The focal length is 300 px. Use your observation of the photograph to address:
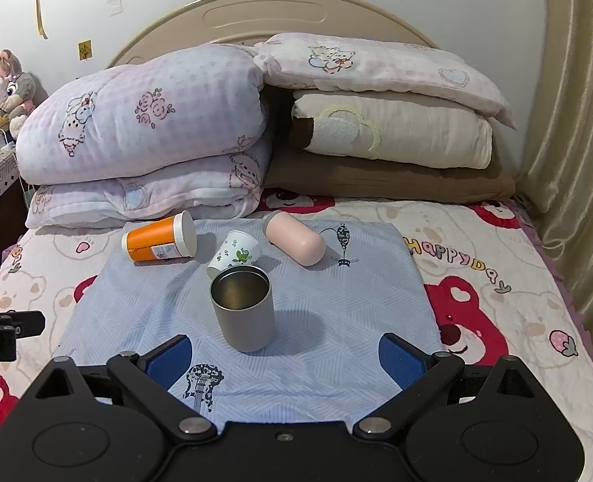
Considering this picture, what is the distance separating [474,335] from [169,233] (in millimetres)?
557

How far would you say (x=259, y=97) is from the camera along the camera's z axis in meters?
0.548

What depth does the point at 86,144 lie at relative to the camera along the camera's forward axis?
19.71 inches

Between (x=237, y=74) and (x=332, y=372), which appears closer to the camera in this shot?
(x=332, y=372)

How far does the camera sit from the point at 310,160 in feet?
2.237

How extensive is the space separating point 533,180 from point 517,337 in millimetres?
855

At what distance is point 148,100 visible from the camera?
18.86 inches

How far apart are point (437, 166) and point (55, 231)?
993mm

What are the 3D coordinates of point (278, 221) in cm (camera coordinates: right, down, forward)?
(-3.2, -3.4, 53.3)

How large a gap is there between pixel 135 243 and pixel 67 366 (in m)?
0.492

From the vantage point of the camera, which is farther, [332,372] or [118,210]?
[118,210]

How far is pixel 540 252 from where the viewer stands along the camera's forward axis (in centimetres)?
58.0

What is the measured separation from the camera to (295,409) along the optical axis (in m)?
0.329

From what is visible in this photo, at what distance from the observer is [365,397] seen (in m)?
0.340

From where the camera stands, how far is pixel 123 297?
469 millimetres

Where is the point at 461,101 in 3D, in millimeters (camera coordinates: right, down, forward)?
(377, -329, 572)

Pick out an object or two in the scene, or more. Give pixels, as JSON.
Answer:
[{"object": "curtain", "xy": [565, 149]}]

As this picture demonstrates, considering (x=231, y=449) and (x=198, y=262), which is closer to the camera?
(x=231, y=449)
